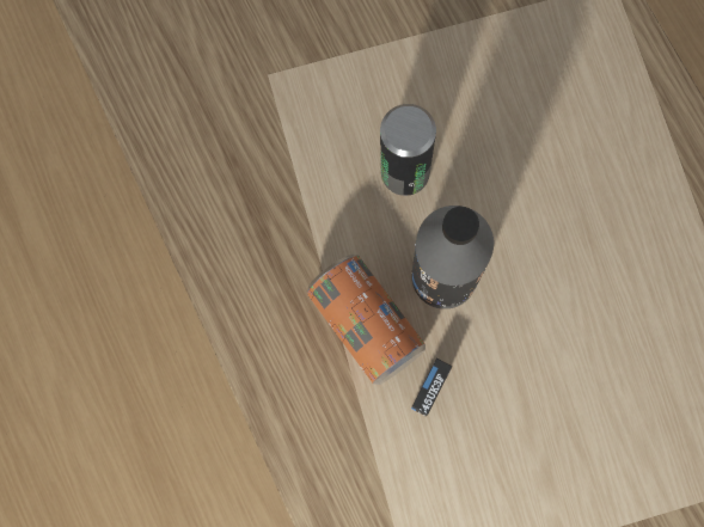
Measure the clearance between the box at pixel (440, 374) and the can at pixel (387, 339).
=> 14 mm
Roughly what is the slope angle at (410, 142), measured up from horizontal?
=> 0 deg
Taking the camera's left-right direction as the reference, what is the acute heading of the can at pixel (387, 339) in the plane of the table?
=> 54 deg
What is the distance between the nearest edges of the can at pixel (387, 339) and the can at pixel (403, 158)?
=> 85 mm
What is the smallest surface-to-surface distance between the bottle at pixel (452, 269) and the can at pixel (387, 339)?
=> 28 mm
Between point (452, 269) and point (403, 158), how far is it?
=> 130 mm
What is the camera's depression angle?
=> 77 deg
